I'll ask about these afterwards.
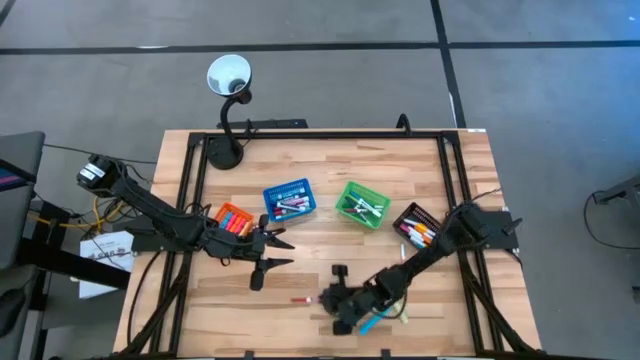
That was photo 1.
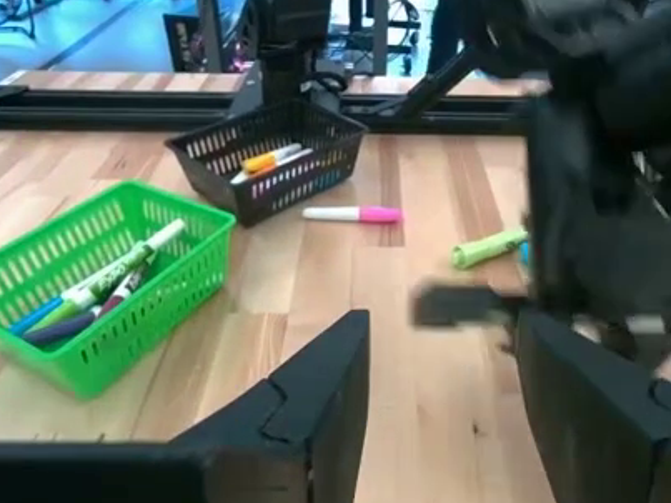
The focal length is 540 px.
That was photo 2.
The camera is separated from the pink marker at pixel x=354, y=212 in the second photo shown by 48.1 cm.
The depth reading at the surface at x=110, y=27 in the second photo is 385.0 cm.
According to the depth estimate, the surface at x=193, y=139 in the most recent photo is 51.6 cm from the camera.
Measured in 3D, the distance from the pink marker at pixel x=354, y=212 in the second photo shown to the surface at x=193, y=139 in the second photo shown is 16.6 cm.
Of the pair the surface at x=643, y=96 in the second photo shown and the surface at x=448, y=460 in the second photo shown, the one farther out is the surface at x=448, y=460 in the second photo shown.
